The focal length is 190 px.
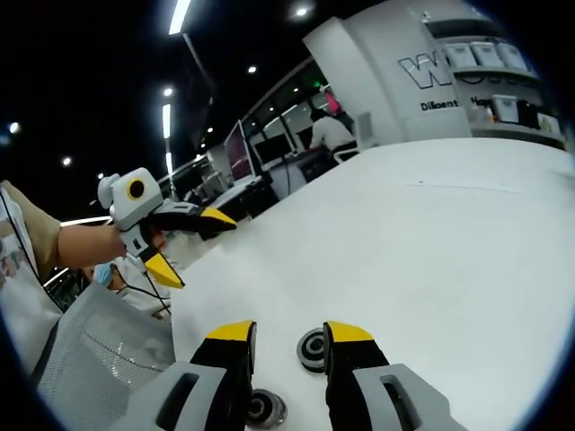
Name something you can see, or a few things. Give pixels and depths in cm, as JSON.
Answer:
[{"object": "wheel", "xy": [313, 348], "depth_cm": 14.4}]

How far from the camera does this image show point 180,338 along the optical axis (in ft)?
0.80

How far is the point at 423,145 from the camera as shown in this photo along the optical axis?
2.078 ft

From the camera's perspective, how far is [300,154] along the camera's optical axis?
2.17m

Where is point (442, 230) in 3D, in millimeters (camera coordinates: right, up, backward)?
(223, -3, -211)

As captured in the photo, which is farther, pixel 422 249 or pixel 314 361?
pixel 422 249

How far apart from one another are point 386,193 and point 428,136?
2.709ft

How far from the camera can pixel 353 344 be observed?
2.85 inches

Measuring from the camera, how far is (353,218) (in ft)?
1.18

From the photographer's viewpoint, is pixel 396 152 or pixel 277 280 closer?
pixel 277 280

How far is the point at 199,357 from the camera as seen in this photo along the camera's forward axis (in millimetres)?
61

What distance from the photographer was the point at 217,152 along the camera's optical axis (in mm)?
4349

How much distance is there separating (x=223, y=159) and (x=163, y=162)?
1.58 m

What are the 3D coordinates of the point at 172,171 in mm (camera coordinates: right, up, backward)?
(-2944, 1409, -3939)

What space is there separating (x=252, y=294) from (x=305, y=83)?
3807 mm

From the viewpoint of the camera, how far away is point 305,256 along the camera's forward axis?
320mm

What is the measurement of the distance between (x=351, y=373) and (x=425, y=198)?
364 mm
